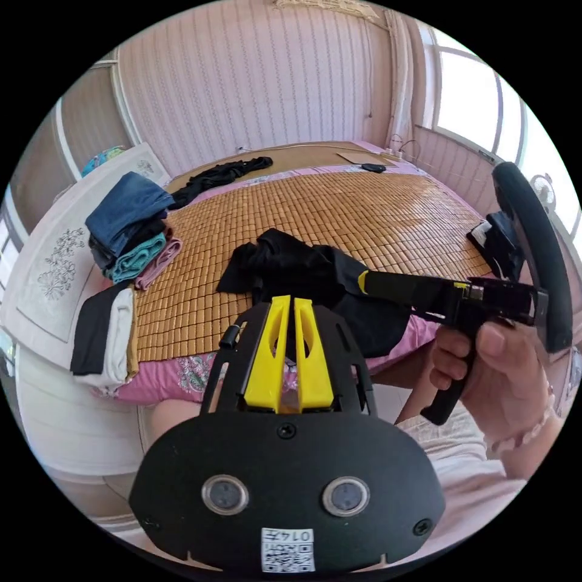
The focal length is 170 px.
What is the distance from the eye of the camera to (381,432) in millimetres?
43

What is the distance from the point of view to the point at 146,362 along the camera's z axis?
0.406m

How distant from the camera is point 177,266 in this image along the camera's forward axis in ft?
1.956

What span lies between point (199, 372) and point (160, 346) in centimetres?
18.4

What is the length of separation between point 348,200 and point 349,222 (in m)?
0.188

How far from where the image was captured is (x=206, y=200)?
34.64 inches

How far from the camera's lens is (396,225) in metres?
0.599

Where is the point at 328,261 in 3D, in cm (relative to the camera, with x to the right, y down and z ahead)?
(9.1, -8.9, 42.5)

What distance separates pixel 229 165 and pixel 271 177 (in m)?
0.421

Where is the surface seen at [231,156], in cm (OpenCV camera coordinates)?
(-70.1, -159.4, 148.5)

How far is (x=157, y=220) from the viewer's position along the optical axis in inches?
19.72

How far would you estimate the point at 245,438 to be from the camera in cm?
4.3

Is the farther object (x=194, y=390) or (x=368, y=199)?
(x=368, y=199)

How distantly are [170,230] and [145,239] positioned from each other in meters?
0.112

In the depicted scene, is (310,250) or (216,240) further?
(216,240)

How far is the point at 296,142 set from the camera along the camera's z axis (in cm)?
150.7

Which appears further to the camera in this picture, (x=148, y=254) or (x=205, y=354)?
(x=148, y=254)
